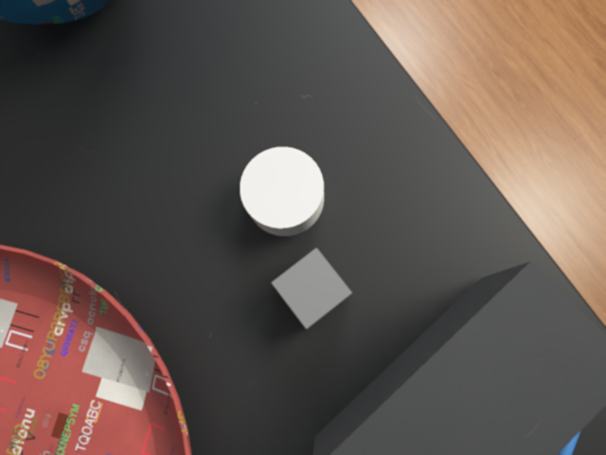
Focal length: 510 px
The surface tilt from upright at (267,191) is 90°.
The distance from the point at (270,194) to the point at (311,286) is 5.4 cm.
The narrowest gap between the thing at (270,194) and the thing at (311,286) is 1.6 cm.
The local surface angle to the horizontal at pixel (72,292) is 26°.
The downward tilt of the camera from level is 79°.
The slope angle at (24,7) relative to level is 77°.
